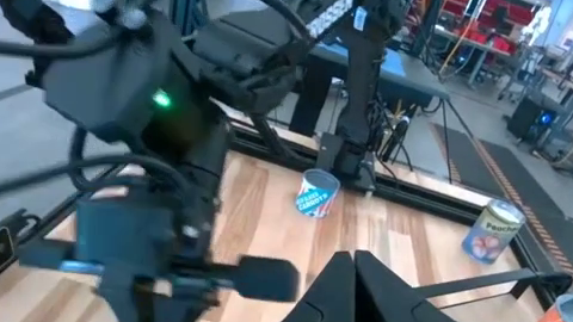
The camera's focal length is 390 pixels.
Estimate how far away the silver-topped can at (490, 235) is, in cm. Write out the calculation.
Physical span ≈ 11.7 cm
Opposite edges: (475, 258), (511, 204)
Apparent span = √((511 − 475)² + (258 − 204)²) = 65 px
Distance = focal length × physical span ÷ apparent span = 390 × 11.7 ÷ 65 = 70.2 cm
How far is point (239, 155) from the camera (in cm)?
77.8
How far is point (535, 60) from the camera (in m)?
5.183
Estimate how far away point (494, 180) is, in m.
3.928
